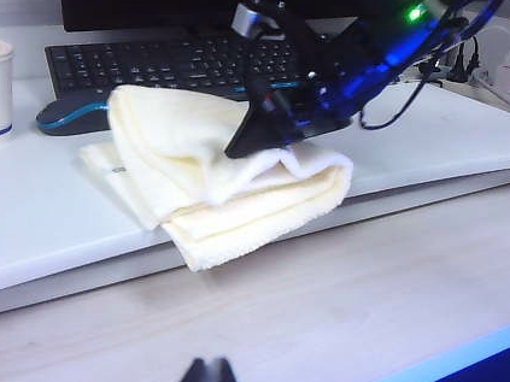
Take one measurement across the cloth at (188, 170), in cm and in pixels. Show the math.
Physical size: about 18.1 cm
Edges: (111, 130), (296, 228)
Size in the image = sqrt((296 - 111)^2 + (228 - 130)^2) = 209 px
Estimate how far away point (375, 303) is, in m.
0.426
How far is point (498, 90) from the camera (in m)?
0.901
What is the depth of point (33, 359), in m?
0.355
